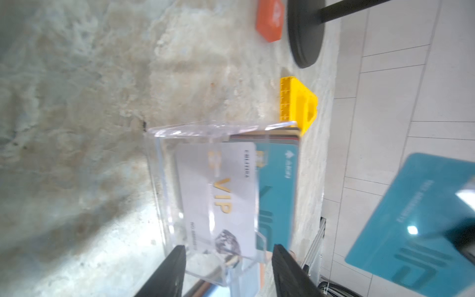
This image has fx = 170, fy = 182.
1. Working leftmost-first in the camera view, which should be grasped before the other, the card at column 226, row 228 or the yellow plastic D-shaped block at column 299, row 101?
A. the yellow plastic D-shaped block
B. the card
B.
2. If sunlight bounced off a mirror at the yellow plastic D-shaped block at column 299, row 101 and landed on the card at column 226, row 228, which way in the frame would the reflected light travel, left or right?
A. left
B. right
A.
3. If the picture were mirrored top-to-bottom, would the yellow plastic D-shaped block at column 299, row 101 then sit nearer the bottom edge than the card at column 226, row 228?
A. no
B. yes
B.
